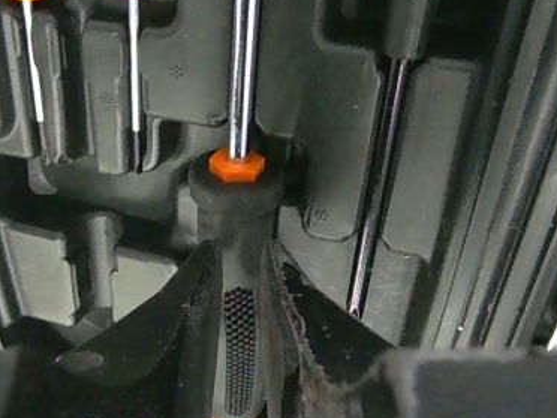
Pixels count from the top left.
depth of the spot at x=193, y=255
127 mm

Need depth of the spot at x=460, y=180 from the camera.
138 mm

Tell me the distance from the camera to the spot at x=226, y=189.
144 mm

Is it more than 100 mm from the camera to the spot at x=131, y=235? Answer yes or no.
yes

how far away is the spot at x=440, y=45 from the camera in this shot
128 mm

